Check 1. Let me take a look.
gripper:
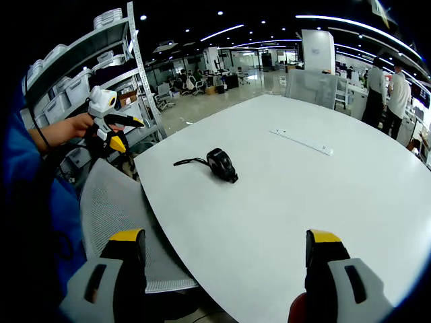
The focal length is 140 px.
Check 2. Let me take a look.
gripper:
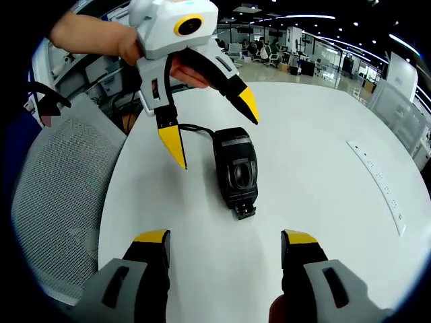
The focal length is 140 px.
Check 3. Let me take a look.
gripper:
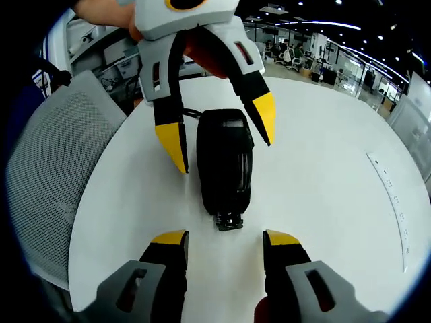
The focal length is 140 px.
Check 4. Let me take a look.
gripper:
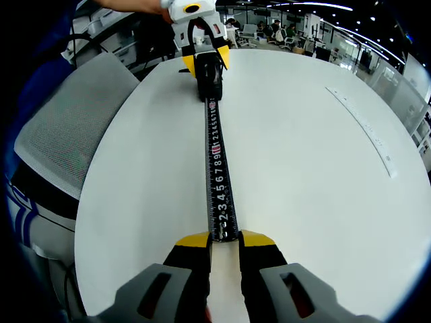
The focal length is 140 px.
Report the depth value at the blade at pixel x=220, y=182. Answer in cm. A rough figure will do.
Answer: 14 centimetres
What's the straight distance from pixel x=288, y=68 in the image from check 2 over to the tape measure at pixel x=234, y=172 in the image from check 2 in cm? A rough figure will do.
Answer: 475 centimetres
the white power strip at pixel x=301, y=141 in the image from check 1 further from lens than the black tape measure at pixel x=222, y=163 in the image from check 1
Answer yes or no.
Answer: yes
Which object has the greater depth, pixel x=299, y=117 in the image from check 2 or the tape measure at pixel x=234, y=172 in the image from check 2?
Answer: pixel x=299, y=117 in the image from check 2
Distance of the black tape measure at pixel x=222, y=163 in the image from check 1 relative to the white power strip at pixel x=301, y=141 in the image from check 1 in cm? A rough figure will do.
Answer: 36 centimetres
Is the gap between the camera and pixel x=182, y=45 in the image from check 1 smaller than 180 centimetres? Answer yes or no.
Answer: no
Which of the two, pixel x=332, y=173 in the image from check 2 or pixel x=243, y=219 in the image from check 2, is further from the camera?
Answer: pixel x=332, y=173 in the image from check 2
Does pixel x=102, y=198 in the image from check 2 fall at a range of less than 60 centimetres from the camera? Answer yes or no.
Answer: yes
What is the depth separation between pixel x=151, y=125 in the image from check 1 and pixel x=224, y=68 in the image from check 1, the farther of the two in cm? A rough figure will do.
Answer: 374 centimetres
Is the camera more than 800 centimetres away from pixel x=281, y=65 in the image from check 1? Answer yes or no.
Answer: no
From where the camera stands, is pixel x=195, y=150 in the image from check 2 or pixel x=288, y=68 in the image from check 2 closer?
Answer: pixel x=195, y=150 in the image from check 2
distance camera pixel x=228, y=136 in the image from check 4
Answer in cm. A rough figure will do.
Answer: 19 centimetres
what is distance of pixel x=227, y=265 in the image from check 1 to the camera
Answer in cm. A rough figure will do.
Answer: 25 centimetres
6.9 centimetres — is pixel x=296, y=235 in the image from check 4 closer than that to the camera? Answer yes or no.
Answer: no
